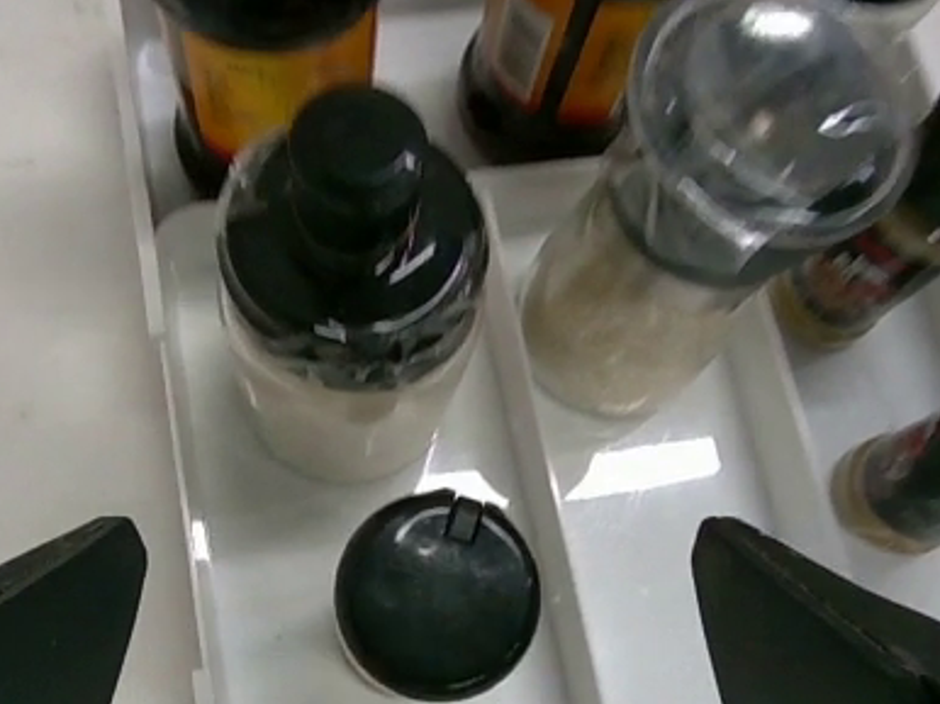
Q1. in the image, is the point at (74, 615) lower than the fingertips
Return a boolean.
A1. true

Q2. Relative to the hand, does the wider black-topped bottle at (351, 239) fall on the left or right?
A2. left

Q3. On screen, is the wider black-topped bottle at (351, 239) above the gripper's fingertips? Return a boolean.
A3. true

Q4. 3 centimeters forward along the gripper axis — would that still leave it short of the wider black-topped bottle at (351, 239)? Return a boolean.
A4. true

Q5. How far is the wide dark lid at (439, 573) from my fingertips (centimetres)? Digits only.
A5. 3.7

